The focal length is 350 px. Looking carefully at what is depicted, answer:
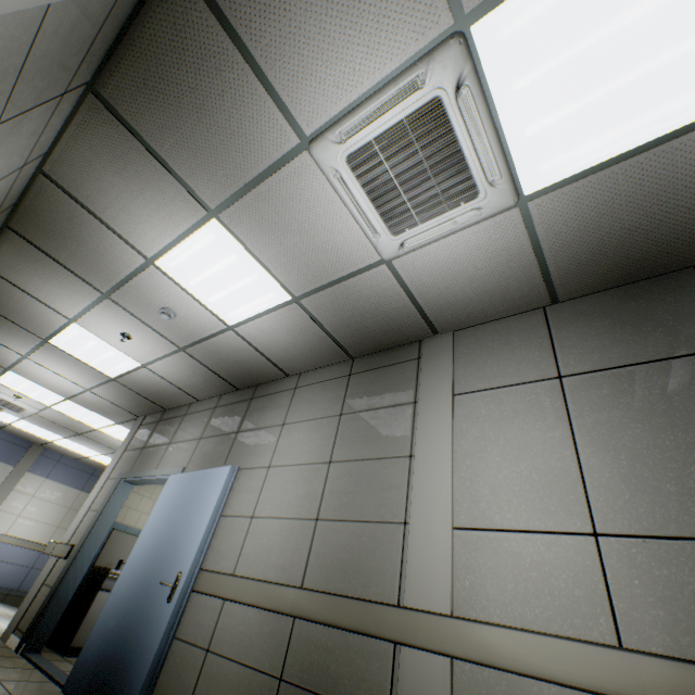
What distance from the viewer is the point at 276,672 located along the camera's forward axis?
7.59 feet

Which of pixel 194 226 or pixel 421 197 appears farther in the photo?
pixel 194 226

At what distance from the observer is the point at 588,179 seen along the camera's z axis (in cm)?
206

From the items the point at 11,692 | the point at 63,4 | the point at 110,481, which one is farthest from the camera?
the point at 110,481

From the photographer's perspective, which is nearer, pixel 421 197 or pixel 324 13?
pixel 324 13

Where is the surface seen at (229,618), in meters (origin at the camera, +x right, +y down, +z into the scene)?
(-0.94, 2.16, 2.78)

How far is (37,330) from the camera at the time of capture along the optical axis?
4.75 metres

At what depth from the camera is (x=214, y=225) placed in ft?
9.28

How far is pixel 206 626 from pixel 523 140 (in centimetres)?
417

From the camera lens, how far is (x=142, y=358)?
4801 millimetres

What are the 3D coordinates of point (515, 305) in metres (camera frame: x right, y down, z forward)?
(1.39, -0.35, 2.88)

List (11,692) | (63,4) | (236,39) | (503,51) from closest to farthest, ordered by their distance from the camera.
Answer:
(63,4), (503,51), (236,39), (11,692)

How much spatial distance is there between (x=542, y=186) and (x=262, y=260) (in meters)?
2.14

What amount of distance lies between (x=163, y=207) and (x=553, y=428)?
3.30m

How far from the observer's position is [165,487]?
4344 mm

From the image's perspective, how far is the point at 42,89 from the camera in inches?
71.0

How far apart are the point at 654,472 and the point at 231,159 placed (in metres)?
3.14

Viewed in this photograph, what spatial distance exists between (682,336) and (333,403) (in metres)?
2.74

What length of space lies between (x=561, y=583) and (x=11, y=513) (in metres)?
12.7

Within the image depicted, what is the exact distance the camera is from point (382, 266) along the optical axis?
2826 mm

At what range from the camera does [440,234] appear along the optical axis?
2.46 metres

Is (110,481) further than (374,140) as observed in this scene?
Yes

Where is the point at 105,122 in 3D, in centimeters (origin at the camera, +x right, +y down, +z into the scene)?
(-163, -152, 234)
